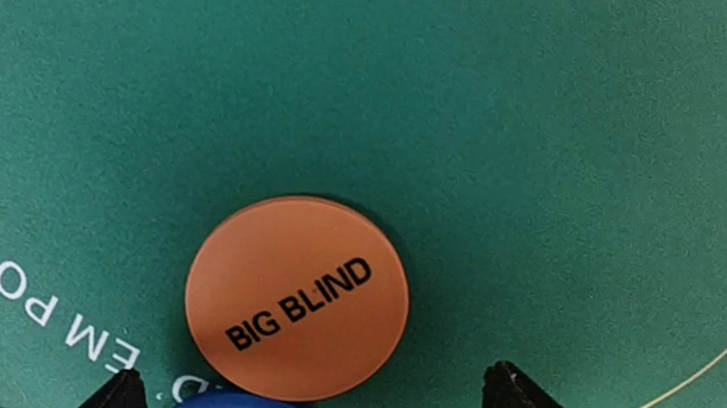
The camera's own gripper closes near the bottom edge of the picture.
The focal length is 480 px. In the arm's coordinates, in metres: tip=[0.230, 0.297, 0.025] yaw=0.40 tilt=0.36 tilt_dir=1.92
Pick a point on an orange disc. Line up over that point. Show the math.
Orange disc: pixel (299, 296)
Going straight down, the gripper lands at: (316, 378)
Error right in the image ≈ -0.003 m
Error up in the image ≈ 0.021 m
Image right, in the arm's axes = (cos(yaw), sin(yaw)) = (cos(0.40), sin(0.40)) = (0.921, 0.389)
Image up, in the arm's axes = (-sin(yaw), cos(yaw)) = (-0.389, 0.921)
Move = error right × image right + error up × image up = -0.003 × (0.921, 0.389) + 0.021 × (-0.389, 0.921) = (-0.011, 0.018) m
New position = tip + move = (0.230, 0.297) + (-0.011, 0.018) = (0.219, 0.315) m
Length of the move = √((-0.011)² + 0.018²) = 0.021 m
Lined up already (within 0.02 m)? 0.021 ≥ 0.02, so no
